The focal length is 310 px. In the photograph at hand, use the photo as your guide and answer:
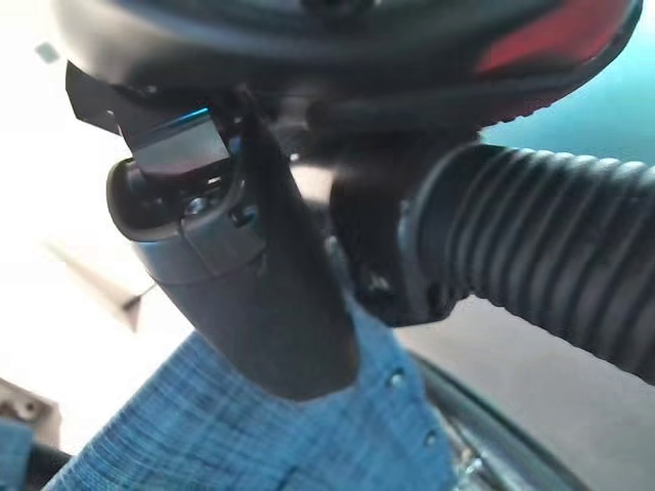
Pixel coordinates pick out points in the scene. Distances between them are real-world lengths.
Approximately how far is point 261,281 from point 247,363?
0.099 ft

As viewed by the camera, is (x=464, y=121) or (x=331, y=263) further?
(x=331, y=263)

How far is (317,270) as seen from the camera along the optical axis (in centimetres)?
7.7

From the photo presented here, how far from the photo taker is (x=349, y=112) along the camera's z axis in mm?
56

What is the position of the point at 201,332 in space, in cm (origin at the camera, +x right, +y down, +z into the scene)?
(-3.1, 2.0, 7.6)

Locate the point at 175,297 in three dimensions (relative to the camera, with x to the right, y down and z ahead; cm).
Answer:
(-3.3, 1.0, 6.7)

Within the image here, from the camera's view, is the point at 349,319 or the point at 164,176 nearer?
the point at 164,176

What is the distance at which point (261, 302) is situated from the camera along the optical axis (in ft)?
0.24

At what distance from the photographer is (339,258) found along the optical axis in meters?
0.09

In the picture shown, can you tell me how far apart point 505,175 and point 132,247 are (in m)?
0.08

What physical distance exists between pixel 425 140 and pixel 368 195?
18 mm

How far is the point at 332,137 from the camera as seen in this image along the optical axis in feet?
0.27

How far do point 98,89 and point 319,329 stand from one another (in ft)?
0.23

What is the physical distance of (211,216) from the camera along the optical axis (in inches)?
2.24

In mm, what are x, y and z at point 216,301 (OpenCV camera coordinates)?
(-25, 11, 70)

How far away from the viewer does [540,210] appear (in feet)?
0.20

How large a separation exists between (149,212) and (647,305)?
91 mm

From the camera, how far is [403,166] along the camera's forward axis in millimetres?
71

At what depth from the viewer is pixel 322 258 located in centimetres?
8.0

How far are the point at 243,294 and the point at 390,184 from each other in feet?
0.14

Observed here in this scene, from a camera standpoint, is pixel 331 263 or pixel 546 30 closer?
pixel 546 30
